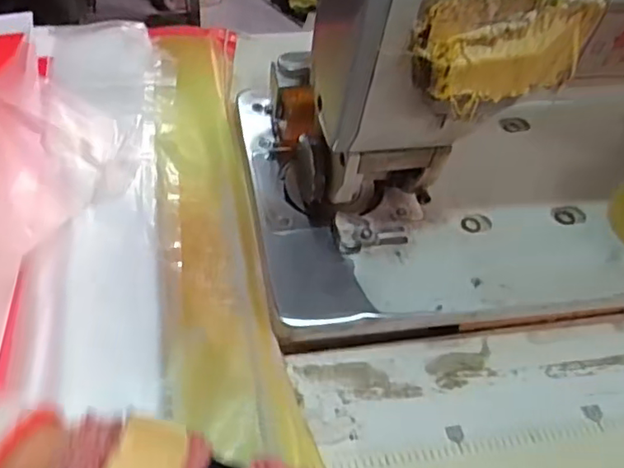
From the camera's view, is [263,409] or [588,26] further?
[263,409]

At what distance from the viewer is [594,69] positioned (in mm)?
327

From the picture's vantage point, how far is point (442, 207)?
1.466 feet

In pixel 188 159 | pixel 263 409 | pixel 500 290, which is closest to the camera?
pixel 263 409

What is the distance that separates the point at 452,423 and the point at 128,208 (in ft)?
0.90

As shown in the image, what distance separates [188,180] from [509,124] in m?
0.28

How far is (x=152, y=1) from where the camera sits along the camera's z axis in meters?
1.89

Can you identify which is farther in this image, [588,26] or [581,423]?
[581,423]

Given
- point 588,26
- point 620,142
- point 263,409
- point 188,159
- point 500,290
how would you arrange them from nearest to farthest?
point 588,26 → point 263,409 → point 500,290 → point 188,159 → point 620,142

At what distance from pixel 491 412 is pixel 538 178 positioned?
0.19 metres

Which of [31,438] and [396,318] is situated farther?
[396,318]

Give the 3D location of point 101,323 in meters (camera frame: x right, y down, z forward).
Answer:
(-0.140, 0.060, 0.373)

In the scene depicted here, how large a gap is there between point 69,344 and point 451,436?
257mm

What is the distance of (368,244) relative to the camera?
41.5cm

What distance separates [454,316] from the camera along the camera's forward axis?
39.6 cm

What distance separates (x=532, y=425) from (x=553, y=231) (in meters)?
0.14

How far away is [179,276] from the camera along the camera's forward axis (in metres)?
0.40

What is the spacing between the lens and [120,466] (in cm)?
22.1

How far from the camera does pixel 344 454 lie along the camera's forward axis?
1.240 ft

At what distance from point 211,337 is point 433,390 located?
6.25 inches

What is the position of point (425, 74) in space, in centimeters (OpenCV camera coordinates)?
(5.8, -8.3, 30.4)

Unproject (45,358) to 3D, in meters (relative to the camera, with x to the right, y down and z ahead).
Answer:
(-0.168, 0.079, 0.351)

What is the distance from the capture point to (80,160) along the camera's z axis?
438mm
